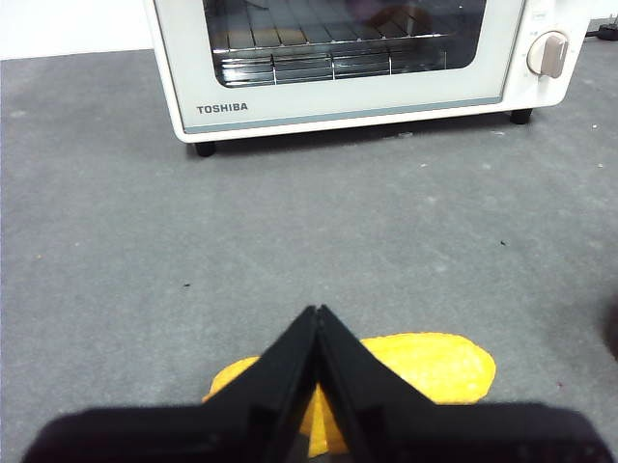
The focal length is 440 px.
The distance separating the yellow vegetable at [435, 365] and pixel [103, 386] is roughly 171 millimeters.
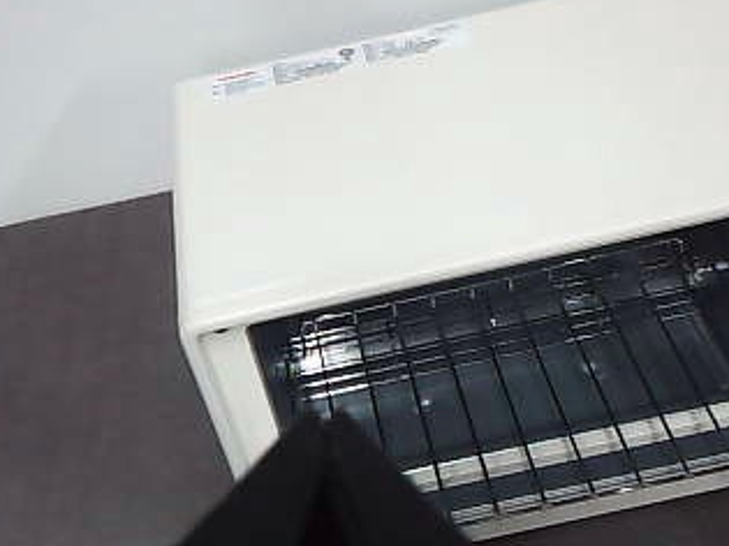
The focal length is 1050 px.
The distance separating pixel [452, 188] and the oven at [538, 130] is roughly 58 millimeters.
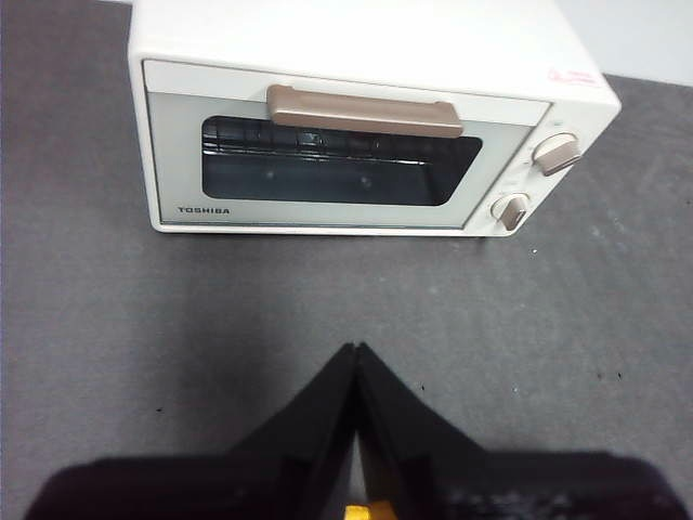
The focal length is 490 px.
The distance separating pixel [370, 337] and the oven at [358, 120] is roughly 212 millimeters.
